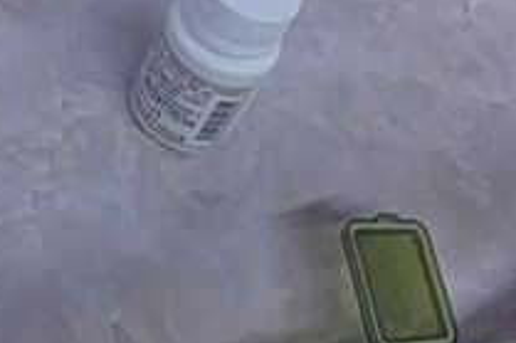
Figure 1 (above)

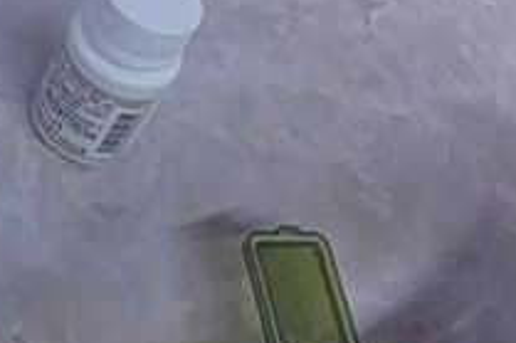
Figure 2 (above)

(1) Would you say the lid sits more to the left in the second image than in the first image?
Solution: yes
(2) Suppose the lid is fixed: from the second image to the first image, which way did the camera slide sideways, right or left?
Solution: left
